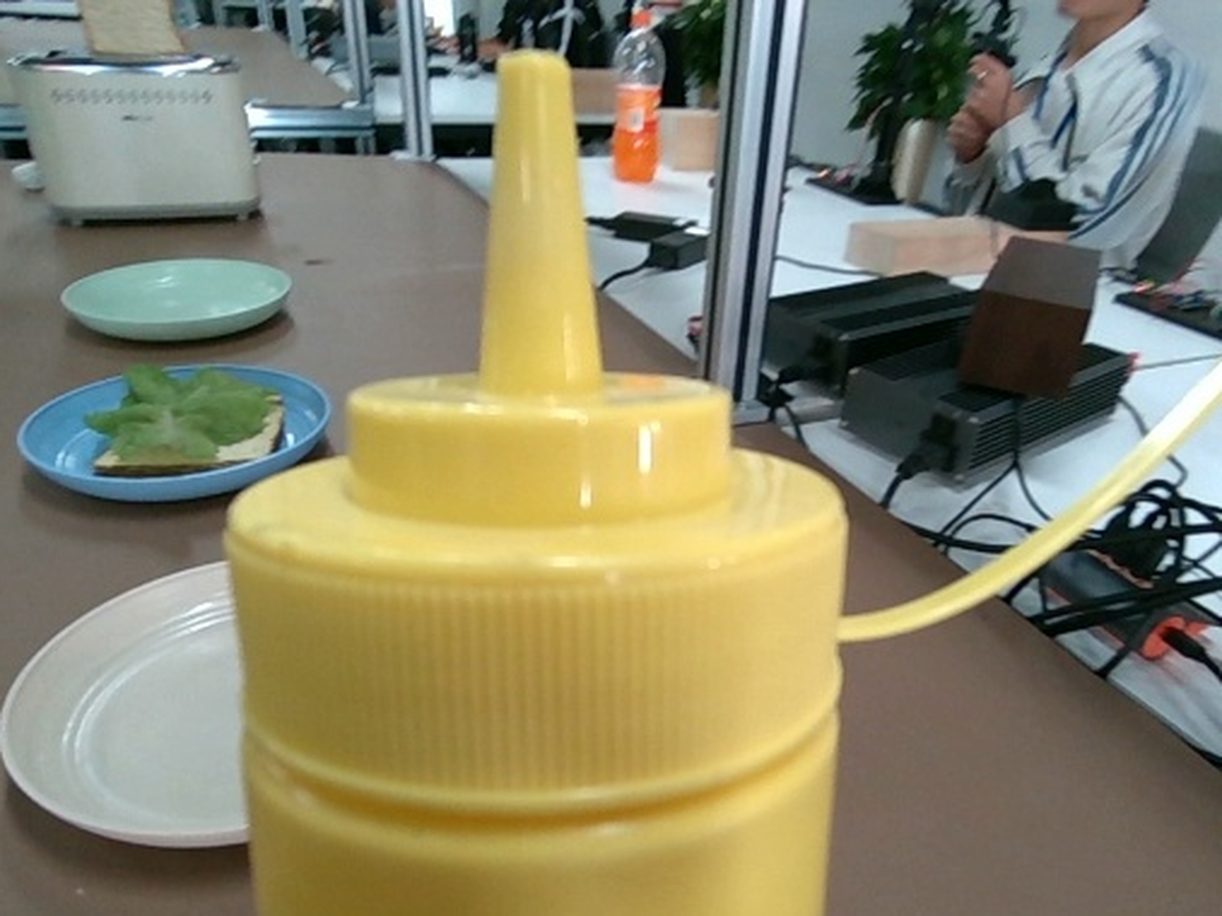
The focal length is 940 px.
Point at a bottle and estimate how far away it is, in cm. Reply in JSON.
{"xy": [538, 818], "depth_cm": 6.7}
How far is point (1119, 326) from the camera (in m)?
1.07
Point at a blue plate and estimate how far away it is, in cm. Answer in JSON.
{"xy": [56, 444], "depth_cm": 61.5}
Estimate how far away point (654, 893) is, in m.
0.07
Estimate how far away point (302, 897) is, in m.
0.07
